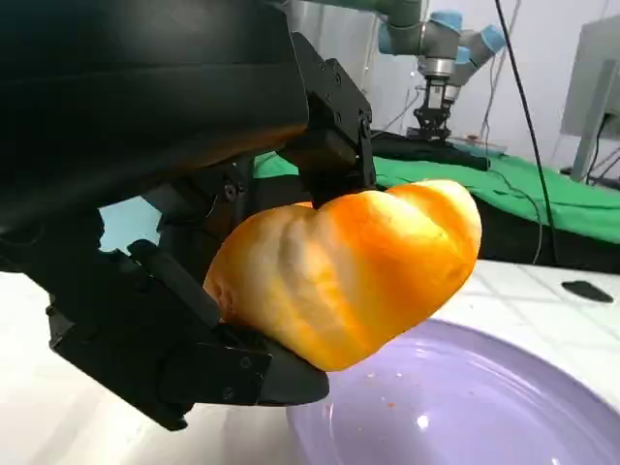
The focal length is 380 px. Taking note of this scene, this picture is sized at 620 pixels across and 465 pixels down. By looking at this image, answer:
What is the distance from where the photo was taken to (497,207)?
1.759ft

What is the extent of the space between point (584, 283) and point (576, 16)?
146.2cm

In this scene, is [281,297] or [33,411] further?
[33,411]

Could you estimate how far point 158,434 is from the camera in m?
0.201

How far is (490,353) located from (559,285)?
0.956ft

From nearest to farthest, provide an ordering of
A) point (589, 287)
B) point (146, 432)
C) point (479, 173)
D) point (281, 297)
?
point (281, 297) → point (146, 432) → point (589, 287) → point (479, 173)

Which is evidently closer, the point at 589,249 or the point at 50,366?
the point at 50,366

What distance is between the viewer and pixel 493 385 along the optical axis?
0.257m

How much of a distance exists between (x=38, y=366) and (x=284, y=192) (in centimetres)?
36.0

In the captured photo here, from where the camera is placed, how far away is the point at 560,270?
55.2 cm

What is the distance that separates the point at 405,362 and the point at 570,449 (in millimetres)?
105

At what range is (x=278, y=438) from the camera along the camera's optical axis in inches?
8.23

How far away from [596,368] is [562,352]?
0.026 meters

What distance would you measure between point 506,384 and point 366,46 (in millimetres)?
1625

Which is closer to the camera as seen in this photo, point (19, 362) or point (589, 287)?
point (19, 362)

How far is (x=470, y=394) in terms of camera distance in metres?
0.249

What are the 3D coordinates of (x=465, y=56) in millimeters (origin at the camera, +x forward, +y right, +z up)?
(948, 376, 446)

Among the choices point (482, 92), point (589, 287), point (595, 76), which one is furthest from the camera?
point (482, 92)

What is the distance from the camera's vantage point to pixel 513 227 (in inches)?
21.34

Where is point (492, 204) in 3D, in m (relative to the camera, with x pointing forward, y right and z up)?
(0.536, 0.250, 0.041)

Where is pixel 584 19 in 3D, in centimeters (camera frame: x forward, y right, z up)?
(145.8, 104.2, 83.2)

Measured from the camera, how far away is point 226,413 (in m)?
0.221

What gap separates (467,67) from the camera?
969 mm
